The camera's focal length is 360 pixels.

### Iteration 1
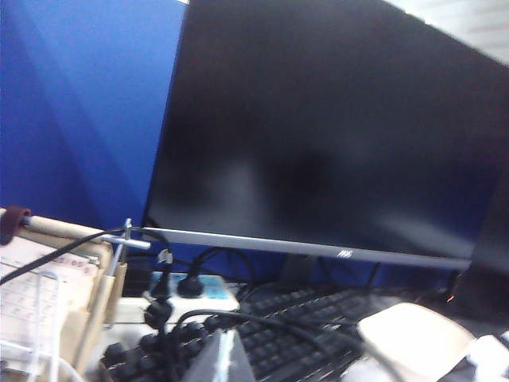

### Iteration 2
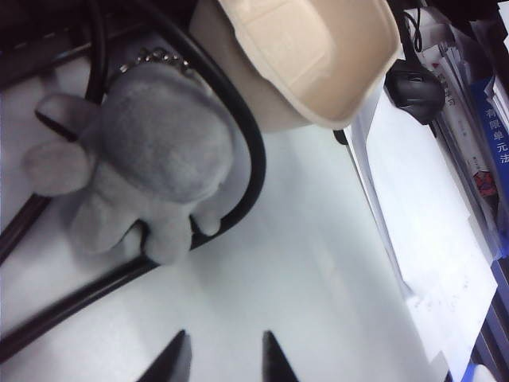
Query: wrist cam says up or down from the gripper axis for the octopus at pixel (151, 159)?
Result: up
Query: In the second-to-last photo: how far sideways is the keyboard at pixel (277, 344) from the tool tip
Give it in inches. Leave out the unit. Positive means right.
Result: +1.1
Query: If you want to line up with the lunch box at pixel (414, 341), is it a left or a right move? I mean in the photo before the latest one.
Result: right
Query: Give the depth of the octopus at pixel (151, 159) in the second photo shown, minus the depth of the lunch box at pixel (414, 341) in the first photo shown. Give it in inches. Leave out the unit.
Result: -12.2
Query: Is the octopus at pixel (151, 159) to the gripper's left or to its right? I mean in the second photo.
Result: left
